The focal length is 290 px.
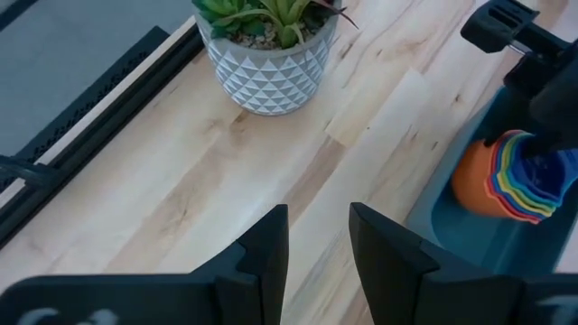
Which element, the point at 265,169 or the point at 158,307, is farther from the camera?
the point at 265,169

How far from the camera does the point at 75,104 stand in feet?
2.182

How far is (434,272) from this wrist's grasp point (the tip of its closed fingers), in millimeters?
54

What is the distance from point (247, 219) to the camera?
0.329 m

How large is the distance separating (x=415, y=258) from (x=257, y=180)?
11.23 inches

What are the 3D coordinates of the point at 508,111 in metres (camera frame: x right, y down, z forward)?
(0.215, -0.054, 0.288)

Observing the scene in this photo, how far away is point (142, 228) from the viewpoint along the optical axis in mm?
320

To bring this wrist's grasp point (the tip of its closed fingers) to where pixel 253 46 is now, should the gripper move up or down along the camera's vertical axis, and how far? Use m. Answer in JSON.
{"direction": "up", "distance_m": 0.119}

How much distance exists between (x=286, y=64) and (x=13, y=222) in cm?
33.1

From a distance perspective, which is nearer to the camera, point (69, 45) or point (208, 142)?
point (208, 142)

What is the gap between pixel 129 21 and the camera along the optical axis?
4.345 feet

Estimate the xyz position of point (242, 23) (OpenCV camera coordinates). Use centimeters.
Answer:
(-4.0, -11.6, 23.9)

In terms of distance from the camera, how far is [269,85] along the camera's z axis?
28.3 cm

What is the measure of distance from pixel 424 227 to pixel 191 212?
24.0cm

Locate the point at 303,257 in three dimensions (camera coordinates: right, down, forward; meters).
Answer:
(0.014, 0.102, 0.322)

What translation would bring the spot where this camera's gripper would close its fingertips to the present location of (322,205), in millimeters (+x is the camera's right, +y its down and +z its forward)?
(26, 27, 229)

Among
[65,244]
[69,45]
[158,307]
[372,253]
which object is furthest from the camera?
[69,45]

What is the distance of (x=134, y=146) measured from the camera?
34.3cm

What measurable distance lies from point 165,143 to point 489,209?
0.354m

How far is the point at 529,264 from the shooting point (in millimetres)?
309

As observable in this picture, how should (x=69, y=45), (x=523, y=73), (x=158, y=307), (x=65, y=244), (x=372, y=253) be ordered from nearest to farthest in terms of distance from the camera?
(x=158, y=307) < (x=372, y=253) < (x=523, y=73) < (x=65, y=244) < (x=69, y=45)

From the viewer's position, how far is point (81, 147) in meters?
0.328

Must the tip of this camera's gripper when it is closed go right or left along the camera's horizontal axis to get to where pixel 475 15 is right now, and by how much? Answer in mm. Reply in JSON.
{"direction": "right", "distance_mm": 127}

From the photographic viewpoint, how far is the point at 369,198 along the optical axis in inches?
13.56

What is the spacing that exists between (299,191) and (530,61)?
0.236 m

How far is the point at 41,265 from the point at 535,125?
508mm
